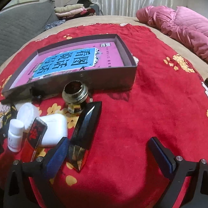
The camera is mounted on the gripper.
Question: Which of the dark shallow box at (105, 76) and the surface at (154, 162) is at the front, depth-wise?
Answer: surface at (154, 162)

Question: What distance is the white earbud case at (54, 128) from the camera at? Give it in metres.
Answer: 0.113

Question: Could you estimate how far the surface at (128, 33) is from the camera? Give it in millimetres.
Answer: 350

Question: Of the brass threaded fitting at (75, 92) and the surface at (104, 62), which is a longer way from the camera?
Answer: surface at (104, 62)

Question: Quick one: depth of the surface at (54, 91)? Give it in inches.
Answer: 6.1

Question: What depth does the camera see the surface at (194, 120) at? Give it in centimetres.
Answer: 11.1

